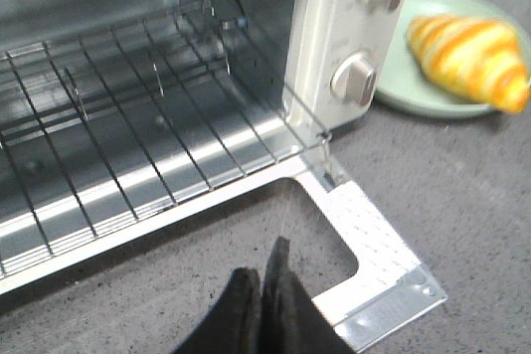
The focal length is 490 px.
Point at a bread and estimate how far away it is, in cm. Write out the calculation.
Location: (469, 59)
Opposite edges: (413, 55), (527, 69)
Apparent size = sqrt((527 - 413)**2 + (69 - 55)**2) = 115 px
True size ~ 9.9 cm
Distance = focal length * true size / apparent size = 490 * 9.9 / 115 = 42.2 cm
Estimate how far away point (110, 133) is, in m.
0.375
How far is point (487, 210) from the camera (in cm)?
38.3
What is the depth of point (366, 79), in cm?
33.6
